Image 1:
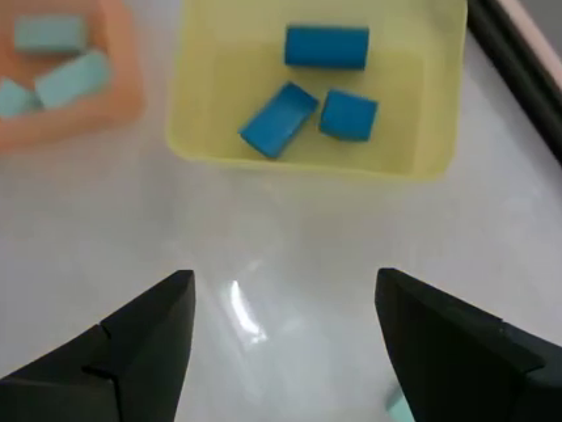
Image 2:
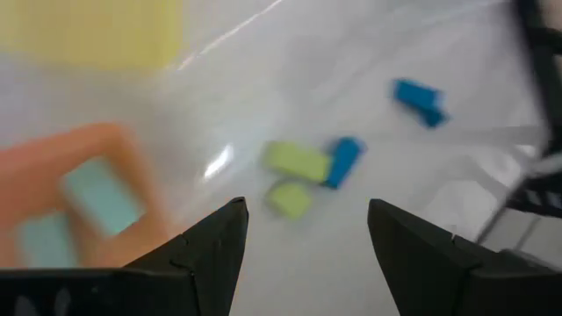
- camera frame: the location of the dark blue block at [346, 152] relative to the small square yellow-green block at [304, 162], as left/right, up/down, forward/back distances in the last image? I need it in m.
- 0.049 meters to the right, 0.012 meters up and 0.025 meters forward
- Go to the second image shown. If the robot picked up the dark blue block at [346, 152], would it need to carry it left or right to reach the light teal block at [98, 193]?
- Left
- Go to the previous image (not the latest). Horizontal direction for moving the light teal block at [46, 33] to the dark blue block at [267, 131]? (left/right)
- Right
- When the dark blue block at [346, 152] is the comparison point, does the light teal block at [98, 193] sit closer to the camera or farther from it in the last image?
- Closer
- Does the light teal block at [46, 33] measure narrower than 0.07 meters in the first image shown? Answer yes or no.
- Yes
